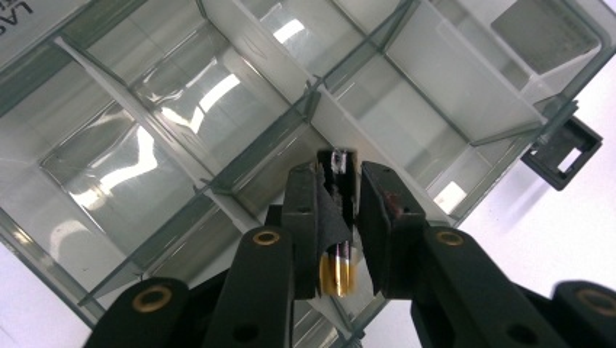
Need to know if the spot at (16,186) is further from the camera than the spot at (592,106).
A. Yes
B. No
B
How much distance lies between the spot at (16,186) and the spot at (263,86), point to point?
A. 4.3 inches
B. 2.6 inches
A
What distance is the spot at (403,161) from the camera at?
A. 5.6 inches
B. 3.5 inches
A
distance camera the spot at (430,184)
A. 3.0 inches
B. 5.7 inches
B
